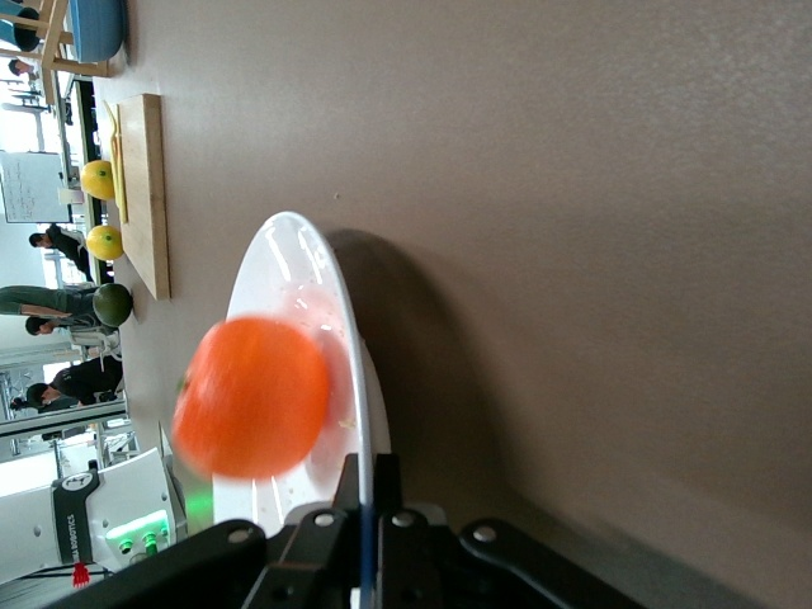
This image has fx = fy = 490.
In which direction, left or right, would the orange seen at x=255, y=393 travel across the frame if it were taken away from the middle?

left

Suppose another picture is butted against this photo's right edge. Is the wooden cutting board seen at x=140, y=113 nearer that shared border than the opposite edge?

no

